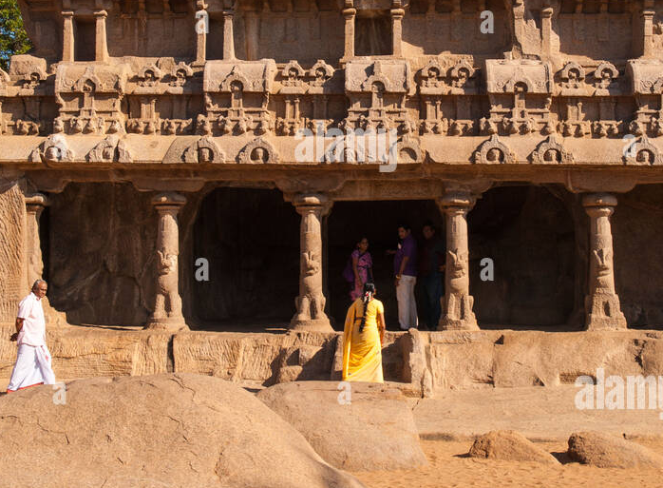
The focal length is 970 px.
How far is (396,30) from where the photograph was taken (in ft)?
45.5

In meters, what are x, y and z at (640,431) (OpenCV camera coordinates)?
(3.33, 2.01, 10.46)

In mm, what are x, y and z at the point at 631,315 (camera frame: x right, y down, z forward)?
(4487, 1062, 14467)

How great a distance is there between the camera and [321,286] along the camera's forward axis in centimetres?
1359

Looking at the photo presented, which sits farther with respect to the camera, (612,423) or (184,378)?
(612,423)

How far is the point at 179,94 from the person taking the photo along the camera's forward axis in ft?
44.5

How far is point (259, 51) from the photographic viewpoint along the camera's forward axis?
14.4 m

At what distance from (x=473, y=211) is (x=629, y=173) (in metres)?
3.98

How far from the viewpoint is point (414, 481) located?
27.8 feet

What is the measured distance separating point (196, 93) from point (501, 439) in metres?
6.69

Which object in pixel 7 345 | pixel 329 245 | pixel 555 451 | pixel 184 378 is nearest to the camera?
pixel 184 378

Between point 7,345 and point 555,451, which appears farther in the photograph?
point 7,345

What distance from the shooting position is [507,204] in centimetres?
1649

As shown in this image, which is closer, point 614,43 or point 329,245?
point 614,43

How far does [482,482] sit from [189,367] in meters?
5.34

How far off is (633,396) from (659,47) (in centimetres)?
514

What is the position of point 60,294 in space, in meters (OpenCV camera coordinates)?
(-4.06, 0.75, 14.60)

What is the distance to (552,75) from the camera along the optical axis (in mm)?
13108

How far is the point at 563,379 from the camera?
40.1 ft

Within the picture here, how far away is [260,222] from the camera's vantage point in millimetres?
17525

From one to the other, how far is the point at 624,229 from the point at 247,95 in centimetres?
600

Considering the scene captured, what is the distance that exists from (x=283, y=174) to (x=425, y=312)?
10.8ft

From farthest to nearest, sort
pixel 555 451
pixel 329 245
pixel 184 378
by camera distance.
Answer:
pixel 329 245
pixel 555 451
pixel 184 378
